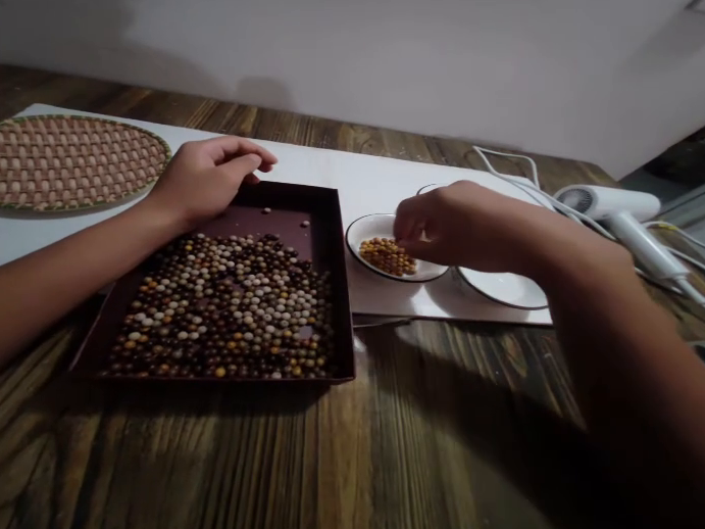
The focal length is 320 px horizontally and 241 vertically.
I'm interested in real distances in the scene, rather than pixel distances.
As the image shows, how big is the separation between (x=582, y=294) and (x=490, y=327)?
0.171 metres

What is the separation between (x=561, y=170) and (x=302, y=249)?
24.62 inches

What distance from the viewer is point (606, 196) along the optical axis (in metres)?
0.501

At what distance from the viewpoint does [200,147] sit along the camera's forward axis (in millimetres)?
230

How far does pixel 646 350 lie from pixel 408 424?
173mm

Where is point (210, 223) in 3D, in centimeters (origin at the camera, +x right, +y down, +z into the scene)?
(-15.4, -5.8, 32.5)

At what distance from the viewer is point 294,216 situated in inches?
14.48

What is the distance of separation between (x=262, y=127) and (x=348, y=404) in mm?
525

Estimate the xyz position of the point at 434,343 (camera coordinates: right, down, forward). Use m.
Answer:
(0.075, 0.096, 0.334)

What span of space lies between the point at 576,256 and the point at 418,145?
19.07 inches

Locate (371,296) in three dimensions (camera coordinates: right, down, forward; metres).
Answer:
(0.017, 0.041, 0.336)

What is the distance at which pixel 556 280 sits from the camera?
0.700 ft

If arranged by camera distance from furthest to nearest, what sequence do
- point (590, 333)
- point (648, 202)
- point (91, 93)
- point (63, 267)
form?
point (648, 202) > point (91, 93) > point (590, 333) > point (63, 267)

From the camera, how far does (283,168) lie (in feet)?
1.409

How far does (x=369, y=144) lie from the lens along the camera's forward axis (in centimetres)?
54.8

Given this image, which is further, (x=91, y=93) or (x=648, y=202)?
(x=648, y=202)

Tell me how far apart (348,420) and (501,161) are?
2.102ft

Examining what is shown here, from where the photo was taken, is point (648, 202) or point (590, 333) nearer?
point (590, 333)

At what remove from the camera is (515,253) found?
0.215 m

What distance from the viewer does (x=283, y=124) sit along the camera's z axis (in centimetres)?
52.0

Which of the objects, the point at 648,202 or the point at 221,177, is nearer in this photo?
the point at 221,177

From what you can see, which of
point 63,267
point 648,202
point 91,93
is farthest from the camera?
point 648,202

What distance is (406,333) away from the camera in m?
0.332
